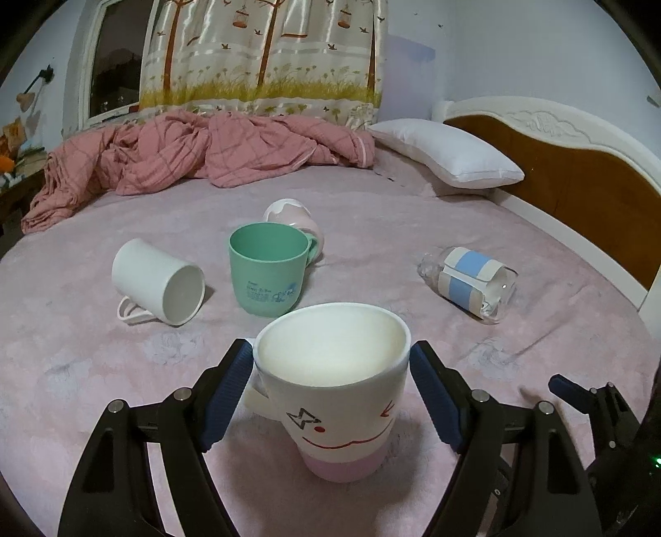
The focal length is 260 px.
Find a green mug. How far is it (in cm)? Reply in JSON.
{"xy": [269, 269], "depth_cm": 24.2}
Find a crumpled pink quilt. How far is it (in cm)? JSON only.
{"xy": [186, 153], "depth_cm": 71.3}
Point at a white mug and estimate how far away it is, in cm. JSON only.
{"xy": [159, 281], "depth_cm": 21.8}
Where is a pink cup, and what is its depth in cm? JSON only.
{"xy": [291, 215], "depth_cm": 35.3}
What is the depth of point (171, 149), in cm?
68.0
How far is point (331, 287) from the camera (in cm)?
34.1
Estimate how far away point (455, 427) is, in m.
0.062
